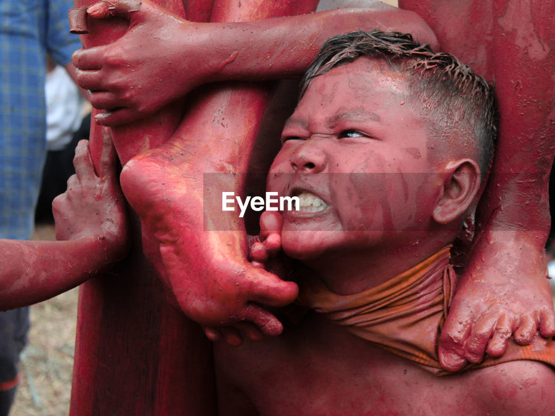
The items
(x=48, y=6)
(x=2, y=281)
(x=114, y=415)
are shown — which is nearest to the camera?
(x=2, y=281)

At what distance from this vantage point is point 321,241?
114 centimetres

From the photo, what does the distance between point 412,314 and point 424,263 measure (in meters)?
0.08

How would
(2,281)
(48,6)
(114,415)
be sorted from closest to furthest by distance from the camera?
(2,281), (114,415), (48,6)

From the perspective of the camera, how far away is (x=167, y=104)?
1256 millimetres

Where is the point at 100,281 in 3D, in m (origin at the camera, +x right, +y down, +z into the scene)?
(-0.31, 0.13, 1.43)

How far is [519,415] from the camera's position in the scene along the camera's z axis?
115 cm

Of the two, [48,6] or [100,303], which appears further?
[48,6]

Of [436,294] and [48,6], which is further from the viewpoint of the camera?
[48,6]

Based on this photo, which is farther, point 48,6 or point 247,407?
point 48,6

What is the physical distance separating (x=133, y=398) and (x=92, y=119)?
1.58 ft

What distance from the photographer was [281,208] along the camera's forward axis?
120 centimetres

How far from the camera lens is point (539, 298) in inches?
47.5

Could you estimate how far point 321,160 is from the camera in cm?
115

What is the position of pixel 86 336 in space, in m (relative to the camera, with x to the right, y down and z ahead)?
(-0.34, 0.23, 1.45)

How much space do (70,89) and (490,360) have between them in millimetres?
2948

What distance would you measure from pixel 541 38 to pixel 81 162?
80cm

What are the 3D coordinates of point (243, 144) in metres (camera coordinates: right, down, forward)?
(-0.05, -0.10, 1.26)

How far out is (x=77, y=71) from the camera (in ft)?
4.09

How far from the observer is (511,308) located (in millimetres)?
1184

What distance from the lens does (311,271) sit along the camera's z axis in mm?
1272

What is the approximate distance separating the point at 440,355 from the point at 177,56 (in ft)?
1.94

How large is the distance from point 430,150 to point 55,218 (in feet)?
2.20
